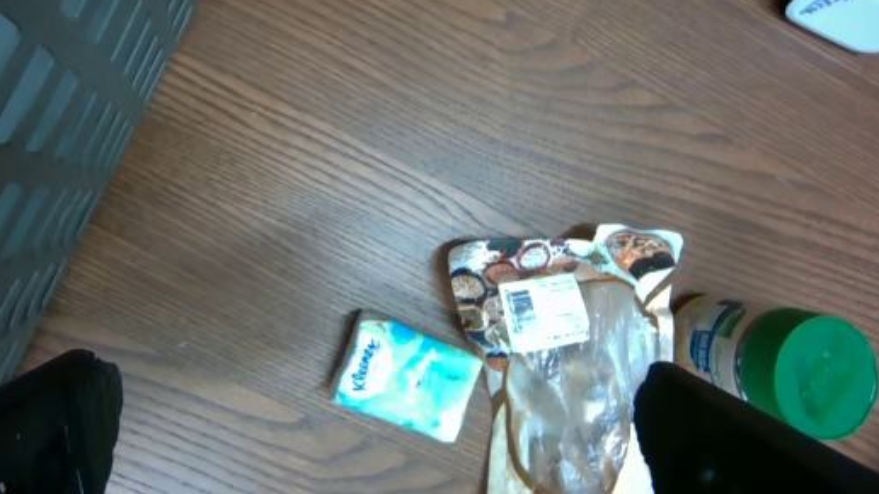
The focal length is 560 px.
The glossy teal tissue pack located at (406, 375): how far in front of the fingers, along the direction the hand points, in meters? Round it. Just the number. 0.16
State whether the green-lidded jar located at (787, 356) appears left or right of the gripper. right
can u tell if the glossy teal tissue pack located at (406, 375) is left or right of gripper right
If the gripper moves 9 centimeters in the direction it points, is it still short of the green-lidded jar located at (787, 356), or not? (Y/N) Y
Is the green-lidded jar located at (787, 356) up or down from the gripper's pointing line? down
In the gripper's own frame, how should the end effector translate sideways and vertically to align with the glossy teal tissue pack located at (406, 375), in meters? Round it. right by 0.02, down by 0.16
